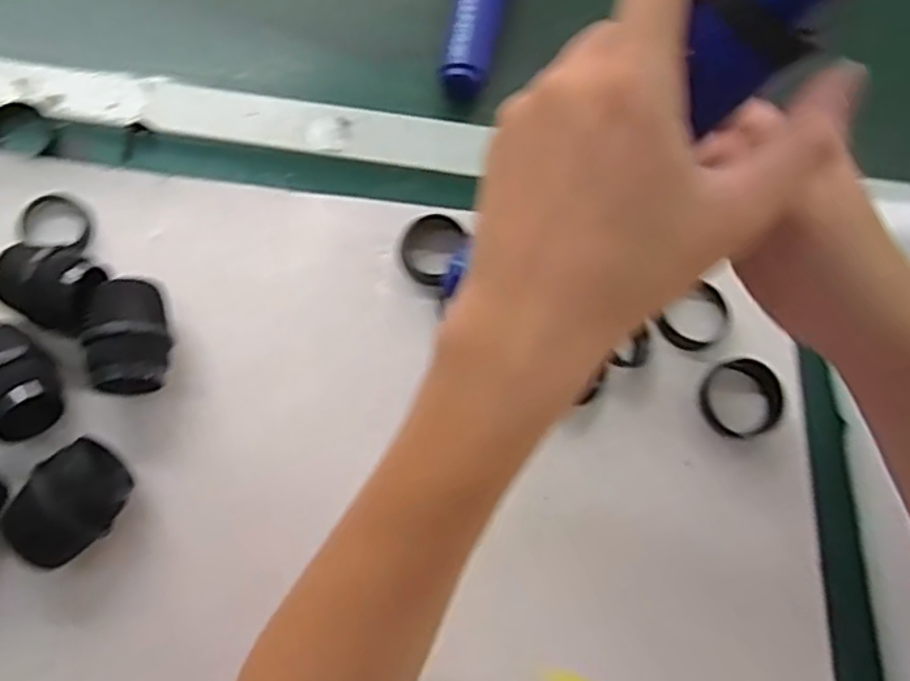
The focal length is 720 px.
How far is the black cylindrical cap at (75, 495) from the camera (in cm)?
36.4
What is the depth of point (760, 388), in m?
0.398
